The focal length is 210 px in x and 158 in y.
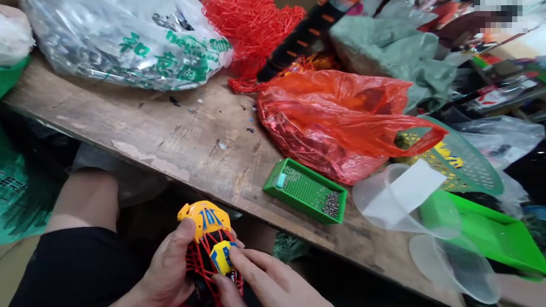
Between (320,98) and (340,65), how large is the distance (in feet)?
1.17

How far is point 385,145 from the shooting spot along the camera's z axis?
46.4cm

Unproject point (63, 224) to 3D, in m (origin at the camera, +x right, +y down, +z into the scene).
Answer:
(-0.365, 0.170, 0.270)

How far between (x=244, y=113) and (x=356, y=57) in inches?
12.63

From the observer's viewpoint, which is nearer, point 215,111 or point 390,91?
point 215,111

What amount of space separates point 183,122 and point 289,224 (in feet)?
0.93

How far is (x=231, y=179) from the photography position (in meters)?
0.32

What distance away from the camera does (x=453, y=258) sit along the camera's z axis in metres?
0.55

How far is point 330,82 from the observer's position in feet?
1.45

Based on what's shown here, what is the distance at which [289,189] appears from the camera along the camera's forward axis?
370 mm

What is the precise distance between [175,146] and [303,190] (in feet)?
0.79

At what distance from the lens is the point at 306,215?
1.225ft

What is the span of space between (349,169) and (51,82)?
533 mm

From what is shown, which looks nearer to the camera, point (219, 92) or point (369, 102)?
point (219, 92)

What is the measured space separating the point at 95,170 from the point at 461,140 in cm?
97.2

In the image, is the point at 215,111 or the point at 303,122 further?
the point at 303,122

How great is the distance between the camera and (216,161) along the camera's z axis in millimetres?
328

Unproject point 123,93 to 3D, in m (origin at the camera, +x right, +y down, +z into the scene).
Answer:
(-0.245, -0.135, 0.296)

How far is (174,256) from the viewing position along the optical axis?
0.19m

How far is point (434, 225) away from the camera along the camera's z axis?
0.55 meters

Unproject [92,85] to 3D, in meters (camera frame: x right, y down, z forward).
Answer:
(-0.286, -0.150, 0.271)
